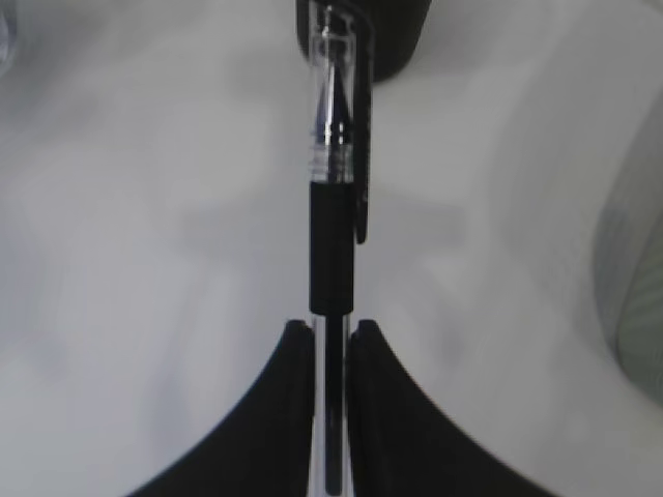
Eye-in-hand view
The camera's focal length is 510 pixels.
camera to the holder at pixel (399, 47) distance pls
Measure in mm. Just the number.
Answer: 292
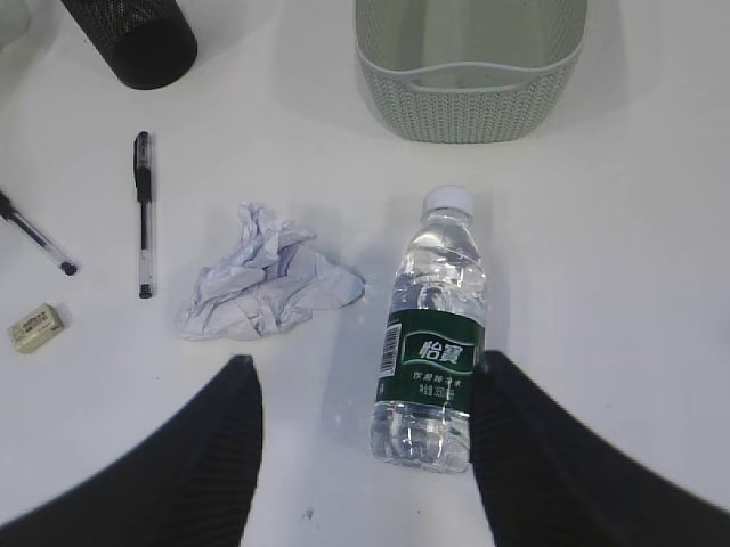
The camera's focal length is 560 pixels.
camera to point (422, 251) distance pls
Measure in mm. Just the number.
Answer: 352
